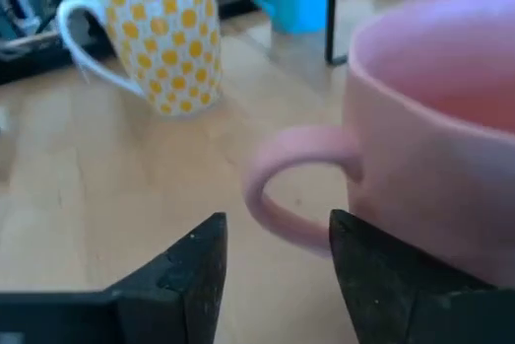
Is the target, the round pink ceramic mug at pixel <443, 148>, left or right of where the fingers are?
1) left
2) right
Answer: 2) right
